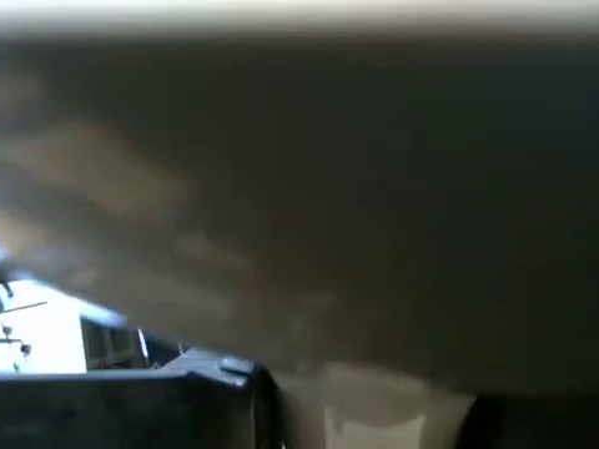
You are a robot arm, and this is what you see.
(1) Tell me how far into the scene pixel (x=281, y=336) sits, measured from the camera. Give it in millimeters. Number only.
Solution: 63
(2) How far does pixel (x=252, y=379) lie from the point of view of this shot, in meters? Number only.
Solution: 0.061
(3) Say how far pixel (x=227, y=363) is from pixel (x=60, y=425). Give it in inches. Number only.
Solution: 1.1
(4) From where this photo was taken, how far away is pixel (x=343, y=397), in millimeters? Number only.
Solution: 62
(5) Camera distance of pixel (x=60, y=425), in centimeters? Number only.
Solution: 3.7
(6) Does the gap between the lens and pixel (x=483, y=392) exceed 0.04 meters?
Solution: yes
